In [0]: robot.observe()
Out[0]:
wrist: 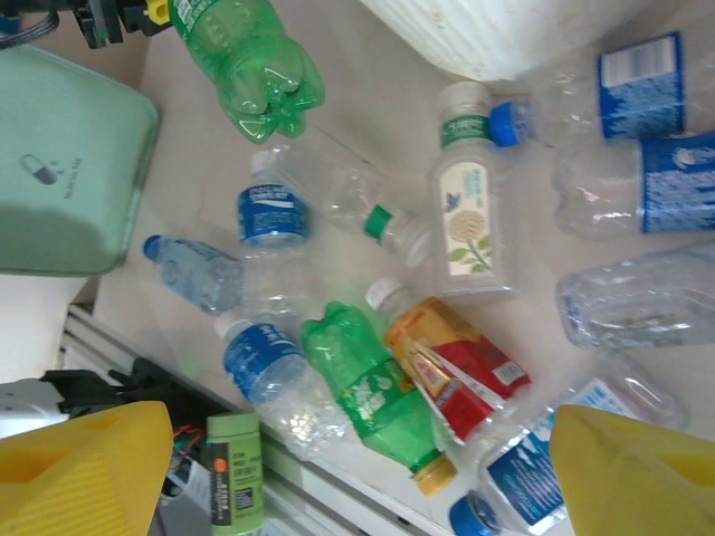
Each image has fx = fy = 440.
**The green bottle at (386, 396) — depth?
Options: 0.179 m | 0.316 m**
0.316 m

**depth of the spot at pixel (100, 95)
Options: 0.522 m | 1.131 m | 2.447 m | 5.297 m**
0.522 m

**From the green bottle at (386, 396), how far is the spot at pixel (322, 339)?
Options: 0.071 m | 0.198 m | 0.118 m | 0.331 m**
0.071 m

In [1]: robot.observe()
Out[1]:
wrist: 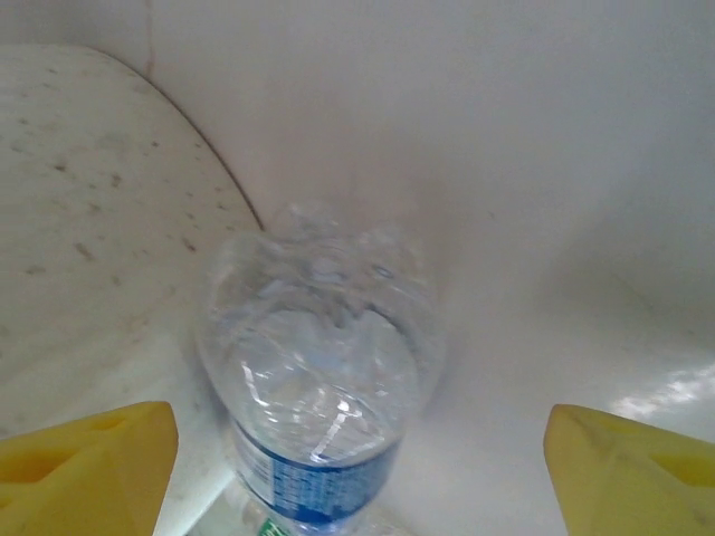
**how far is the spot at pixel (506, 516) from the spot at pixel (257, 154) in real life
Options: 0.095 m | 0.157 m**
0.157 m

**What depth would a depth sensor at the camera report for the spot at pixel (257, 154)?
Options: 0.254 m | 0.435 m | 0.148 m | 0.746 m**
0.148 m

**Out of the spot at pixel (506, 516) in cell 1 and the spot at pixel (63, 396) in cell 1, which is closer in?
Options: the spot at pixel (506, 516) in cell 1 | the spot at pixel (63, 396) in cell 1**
the spot at pixel (63, 396) in cell 1

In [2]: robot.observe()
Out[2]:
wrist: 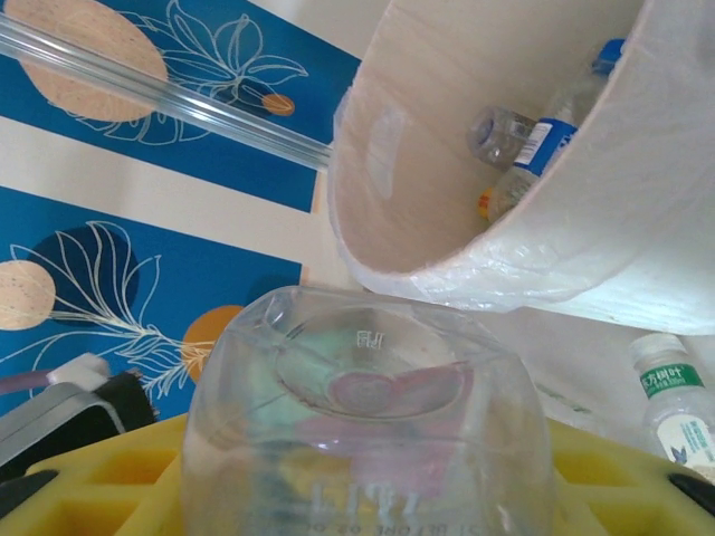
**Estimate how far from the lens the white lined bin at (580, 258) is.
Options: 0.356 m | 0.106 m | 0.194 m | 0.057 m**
0.194 m

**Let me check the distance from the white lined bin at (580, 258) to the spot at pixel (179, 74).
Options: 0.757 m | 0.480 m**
0.757 m

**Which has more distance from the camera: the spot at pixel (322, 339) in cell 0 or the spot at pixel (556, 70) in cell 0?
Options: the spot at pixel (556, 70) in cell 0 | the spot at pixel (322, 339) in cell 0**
the spot at pixel (322, 339) in cell 0

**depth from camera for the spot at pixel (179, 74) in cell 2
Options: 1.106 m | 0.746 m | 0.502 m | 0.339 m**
0.746 m

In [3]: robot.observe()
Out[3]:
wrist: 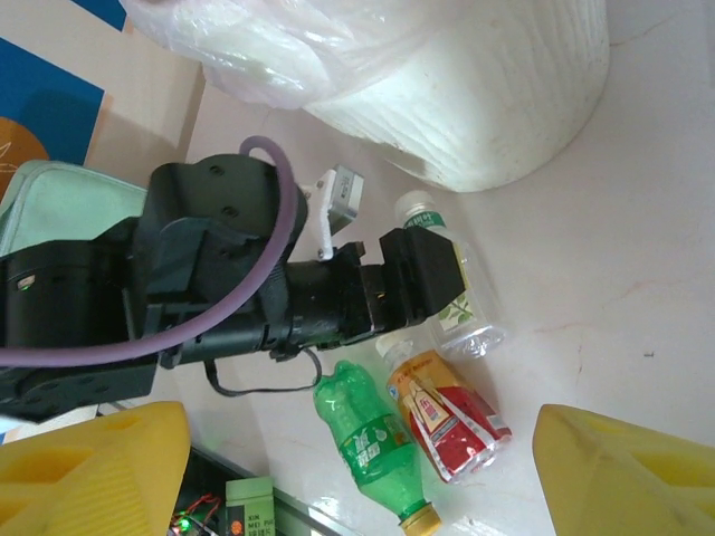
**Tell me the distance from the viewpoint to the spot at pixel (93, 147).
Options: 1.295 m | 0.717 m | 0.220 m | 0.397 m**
0.717 m

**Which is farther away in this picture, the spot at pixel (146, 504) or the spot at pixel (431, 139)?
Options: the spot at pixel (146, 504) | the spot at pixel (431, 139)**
the spot at pixel (431, 139)

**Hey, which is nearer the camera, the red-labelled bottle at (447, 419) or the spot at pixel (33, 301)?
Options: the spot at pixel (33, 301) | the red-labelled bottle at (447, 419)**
the spot at pixel (33, 301)

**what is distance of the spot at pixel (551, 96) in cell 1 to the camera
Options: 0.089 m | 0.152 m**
0.089 m

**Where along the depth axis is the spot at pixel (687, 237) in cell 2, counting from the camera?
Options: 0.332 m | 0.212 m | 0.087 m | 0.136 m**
0.212 m

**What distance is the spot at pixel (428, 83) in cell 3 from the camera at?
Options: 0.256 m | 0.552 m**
0.256 m

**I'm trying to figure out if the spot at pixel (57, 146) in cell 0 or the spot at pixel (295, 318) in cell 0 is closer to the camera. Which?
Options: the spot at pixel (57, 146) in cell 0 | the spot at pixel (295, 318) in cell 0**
the spot at pixel (295, 318) in cell 0

